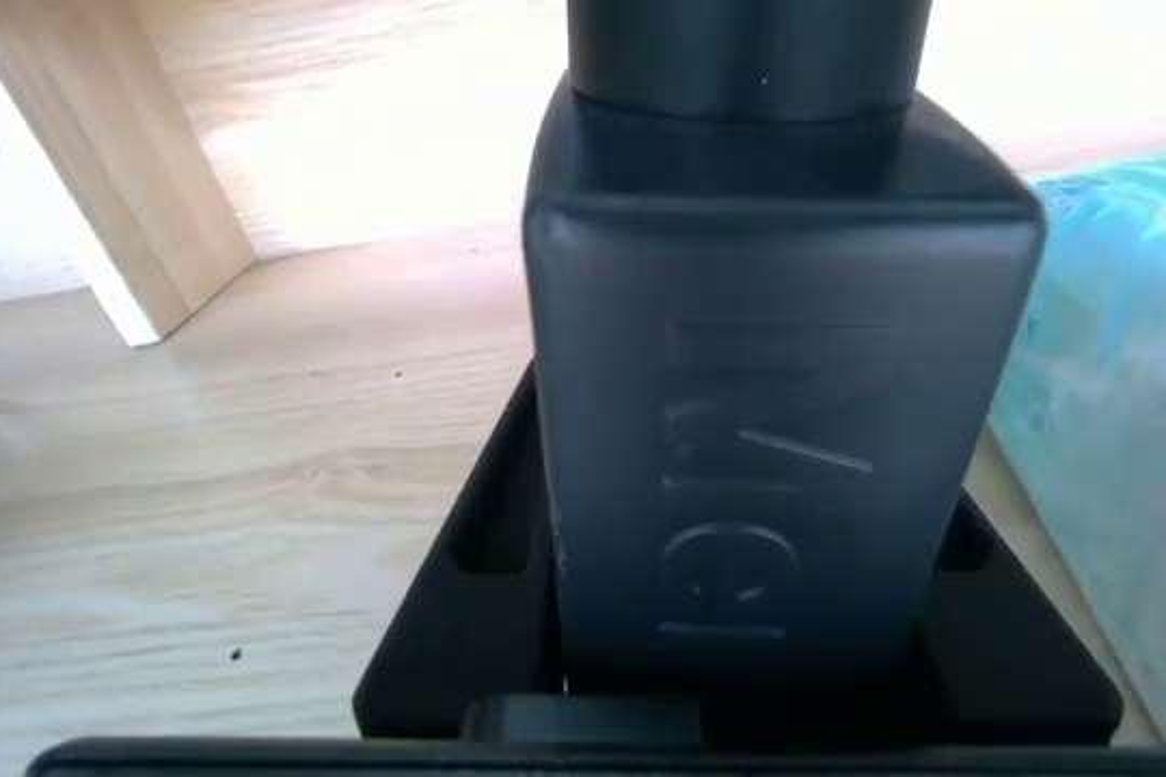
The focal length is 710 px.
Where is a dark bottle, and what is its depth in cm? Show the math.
Pixel: (784, 229)
Edge pixels: (536, 344), (1009, 344)
Span in the image = 1009 − 536 = 473 px
Physical span ≈ 3.7 cm
Distance from the camera = focal length × physical span / span in the image = 710 × 3.7 / 473 = 5.6 cm
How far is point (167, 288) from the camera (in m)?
0.375
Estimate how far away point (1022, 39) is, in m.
0.341
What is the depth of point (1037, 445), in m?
0.157
